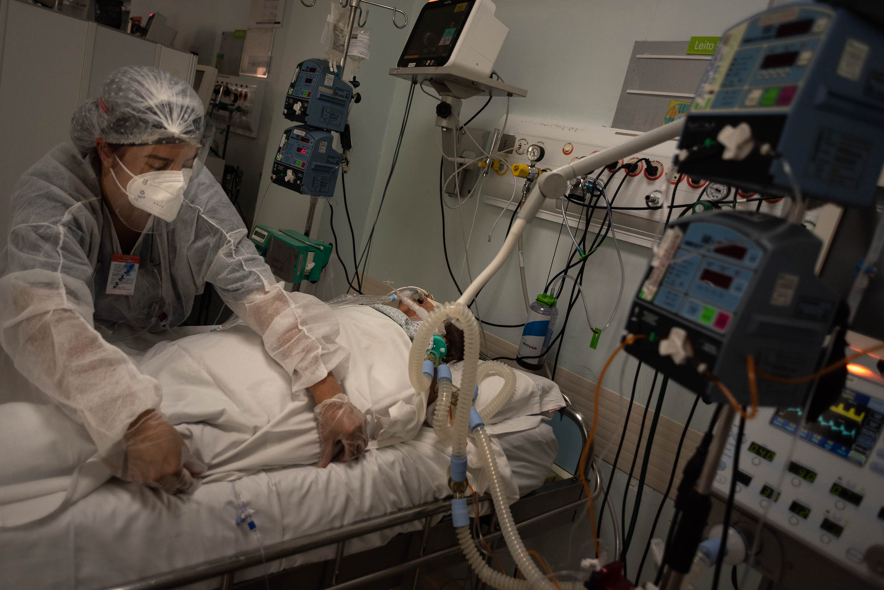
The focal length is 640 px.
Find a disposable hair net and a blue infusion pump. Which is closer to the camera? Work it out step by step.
Disposable hair net: at (140, 111), depth ≈ 123.2 cm
Blue infusion pump: at (736, 305), depth ≈ 70.9 cm
Compare the depths: 70.9 < 123.2
Answer: blue infusion pump
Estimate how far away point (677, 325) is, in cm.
75.6
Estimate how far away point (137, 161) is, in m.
1.254
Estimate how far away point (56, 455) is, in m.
0.957
